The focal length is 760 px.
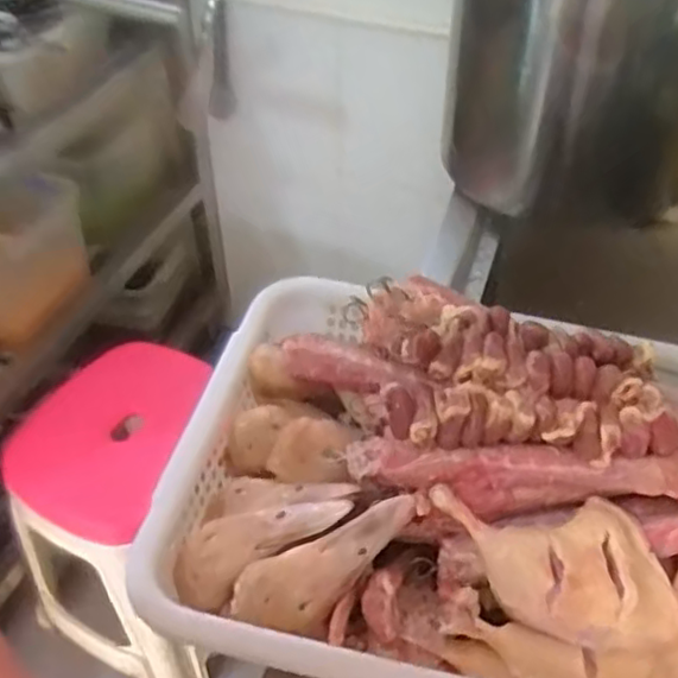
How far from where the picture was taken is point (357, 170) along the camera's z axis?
1.487 metres

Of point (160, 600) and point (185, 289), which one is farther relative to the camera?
point (185, 289)

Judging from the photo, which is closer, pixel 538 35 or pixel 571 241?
pixel 538 35

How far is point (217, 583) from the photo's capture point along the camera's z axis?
505mm

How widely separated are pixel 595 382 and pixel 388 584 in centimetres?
19.9

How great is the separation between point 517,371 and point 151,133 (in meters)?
0.964

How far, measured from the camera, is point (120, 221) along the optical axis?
1.409m

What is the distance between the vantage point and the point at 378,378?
59.1cm

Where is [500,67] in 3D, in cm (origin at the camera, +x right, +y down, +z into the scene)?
(21.2, -35.7, 98.6)

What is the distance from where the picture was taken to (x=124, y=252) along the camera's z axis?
1436mm

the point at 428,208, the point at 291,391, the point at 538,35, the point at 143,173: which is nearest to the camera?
the point at 291,391

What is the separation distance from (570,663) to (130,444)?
0.803m

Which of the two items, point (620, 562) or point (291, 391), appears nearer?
point (620, 562)

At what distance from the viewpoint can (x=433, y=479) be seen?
20.24 inches

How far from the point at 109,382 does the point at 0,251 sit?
0.303 metres

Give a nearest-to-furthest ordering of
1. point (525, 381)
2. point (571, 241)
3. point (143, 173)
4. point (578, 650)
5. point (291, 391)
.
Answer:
point (578, 650), point (525, 381), point (291, 391), point (571, 241), point (143, 173)

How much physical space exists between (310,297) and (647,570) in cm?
35.1

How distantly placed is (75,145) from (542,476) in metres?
1.033

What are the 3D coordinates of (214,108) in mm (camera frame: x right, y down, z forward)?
(-223, -413, 1356)

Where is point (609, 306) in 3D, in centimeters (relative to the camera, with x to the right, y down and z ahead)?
(35.2, -4.2, 98.1)

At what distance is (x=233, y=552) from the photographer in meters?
0.514

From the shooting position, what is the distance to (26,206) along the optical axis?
121.3 cm

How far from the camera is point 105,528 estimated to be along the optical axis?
1047 millimetres
